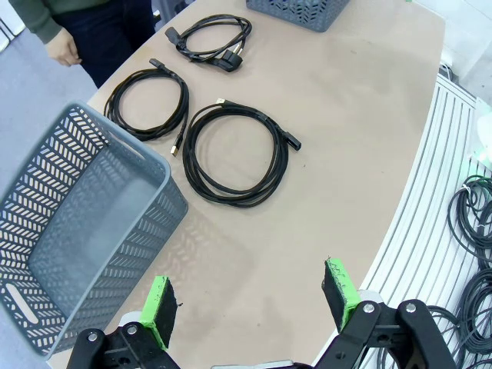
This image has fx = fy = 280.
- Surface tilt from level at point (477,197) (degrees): 13
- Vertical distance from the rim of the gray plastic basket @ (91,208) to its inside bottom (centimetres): 11.9
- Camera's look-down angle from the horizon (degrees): 71
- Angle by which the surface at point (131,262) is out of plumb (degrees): 0
